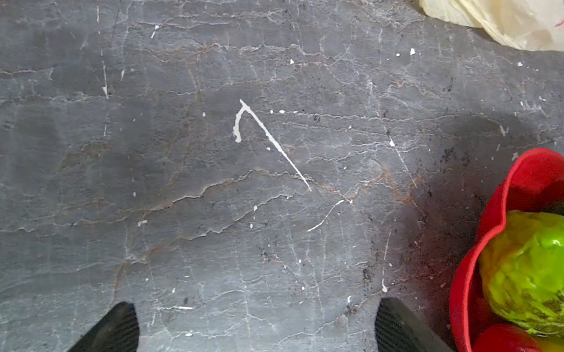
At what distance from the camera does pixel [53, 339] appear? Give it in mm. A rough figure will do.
About 140 mm

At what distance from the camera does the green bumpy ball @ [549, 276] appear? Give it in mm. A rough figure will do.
About 206 mm

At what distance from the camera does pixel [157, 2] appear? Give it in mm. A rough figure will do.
About 171 mm

